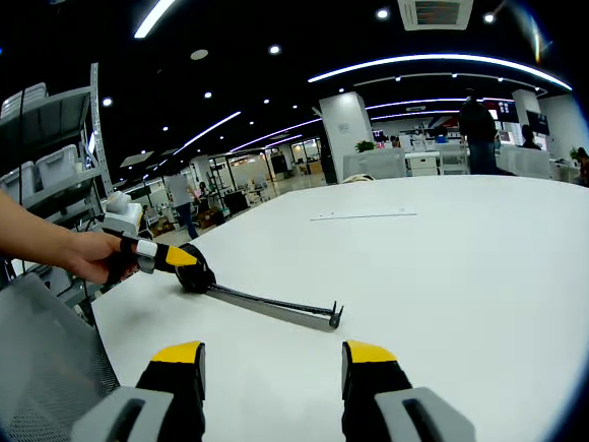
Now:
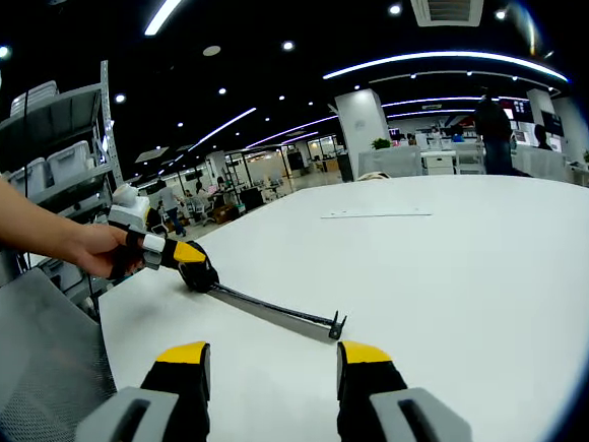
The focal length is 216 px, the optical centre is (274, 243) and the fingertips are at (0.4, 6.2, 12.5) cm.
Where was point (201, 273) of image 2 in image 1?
[198, 275]
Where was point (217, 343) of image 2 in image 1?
[214, 344]
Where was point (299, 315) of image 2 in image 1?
[299, 308]
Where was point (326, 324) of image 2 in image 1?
[326, 314]
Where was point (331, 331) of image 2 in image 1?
[331, 321]
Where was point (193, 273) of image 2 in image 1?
[190, 275]
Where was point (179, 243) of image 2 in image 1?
[171, 247]
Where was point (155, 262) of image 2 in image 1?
[149, 267]
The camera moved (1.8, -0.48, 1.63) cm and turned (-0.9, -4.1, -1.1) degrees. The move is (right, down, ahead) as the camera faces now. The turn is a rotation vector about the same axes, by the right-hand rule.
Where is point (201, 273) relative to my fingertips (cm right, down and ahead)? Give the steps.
Match in image 1: (198, 275)
Lens distortion: small
Without the rotation = (198, 275) rotated by (0.9, 4.1, 1.1) degrees = (215, 270)
Shift in x = 215 - 201 = 14 px
Pixels from centre = 215 - 274 = -59 px
Depth = (focal length * move right - pixels from centre * move ahead) / shift = (216 * 1.8 - (-59) * 1.63) / 14 = (388.8 - (-96.17)) / 14 = 484.97 / 14 = 34.6 cm
Right of the camera: about -12.2 cm
Down from the camera: about 5.0 cm
From the fingertips = (right, down, depth) - fingertips = (-12.2, 5.0, 34.6) - (0.4, 6.2, 12.5) = (-12.6, -1.2, 22.1) cm
Between the fingers? no
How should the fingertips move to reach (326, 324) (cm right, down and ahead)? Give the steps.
Match in image 1: (326, 314)
Lens distortion: small
Without the rotation = (326, 314) rotated by (0.9, 4.1, 1.1) degrees = (341, 313)
Shift in x = 341 - 326 = 15 px
Pixels from centre = 341 - 274 = 67 px
Depth = (focal length * move right - pixels from centre * move ahead) / shift = (216 * 1.8 - 67 * 1.63) / 15 = (388.8 - 109.21) / 15 = 279.59 / 15 = 18.6 cm
Right of the camera: about 4.9 cm
Down from the camera: about 7.5 cm
From the fingertips = (right, down, depth) - fingertips = (4.9, 7.5, 18.6) - (0.4, 6.2, 12.5) = (4.5, 1.3, 6.1) cm
Between the fingers? no
